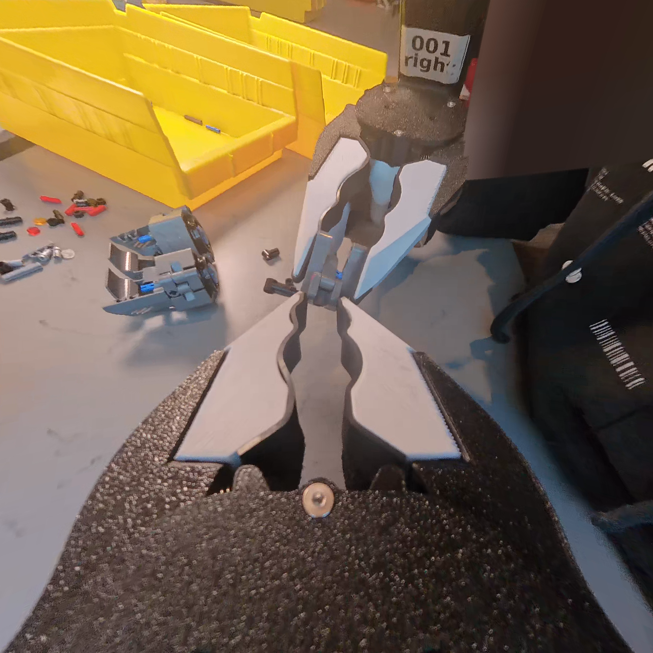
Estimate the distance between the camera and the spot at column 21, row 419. about 0.155 metres
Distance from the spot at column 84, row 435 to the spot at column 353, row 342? about 0.167 metres
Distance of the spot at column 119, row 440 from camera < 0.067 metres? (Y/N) N
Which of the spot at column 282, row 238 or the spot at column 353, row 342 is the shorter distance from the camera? the spot at column 353, row 342
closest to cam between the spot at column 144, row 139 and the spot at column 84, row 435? the spot at column 84, row 435
